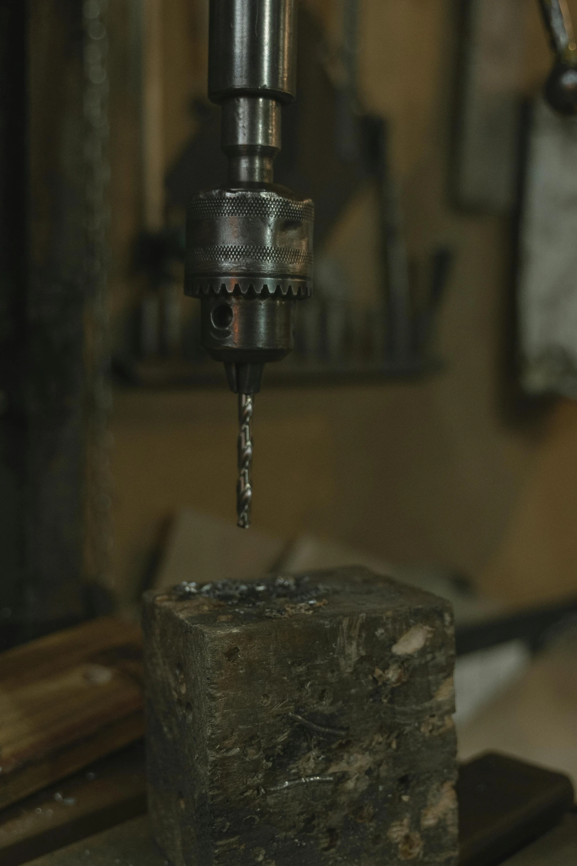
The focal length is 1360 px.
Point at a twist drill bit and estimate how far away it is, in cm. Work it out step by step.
Position in the image: (245, 461)
Opposite edges: (243, 527), (246, 394)
Apparent span = √((246 - 243)² + (527 - 394)²) = 133 px
Physical span ≈ 5.8 cm
Depth = focal length × physical span / apparent span = 1360 × 5.8 / 133 = 59.3 cm
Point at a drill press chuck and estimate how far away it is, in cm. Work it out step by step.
Position in the image: (248, 275)
Opposite edges: (245, 392), (252, 188)
Apparent span = √((252 - 245)² + (392 - 188)²) = 204 px
Physical span ≈ 8.4 cm
Depth = focal length × physical span / apparent span = 1360 × 8.4 / 204 = 56.0 cm
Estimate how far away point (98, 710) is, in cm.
66.6
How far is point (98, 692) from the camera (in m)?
0.681
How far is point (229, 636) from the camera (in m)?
0.553
